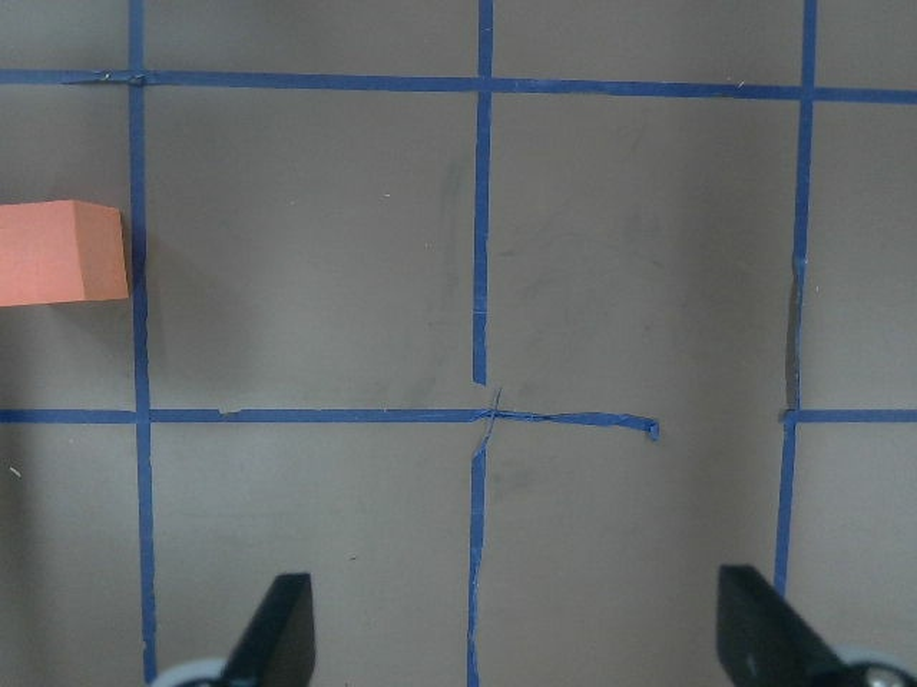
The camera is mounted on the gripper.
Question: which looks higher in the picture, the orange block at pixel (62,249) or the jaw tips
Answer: the orange block at pixel (62,249)

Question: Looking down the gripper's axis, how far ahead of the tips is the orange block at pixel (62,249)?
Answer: 25.7 cm

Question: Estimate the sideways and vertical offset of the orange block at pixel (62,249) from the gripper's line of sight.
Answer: 26.1 cm to the left, then 9.1 cm up

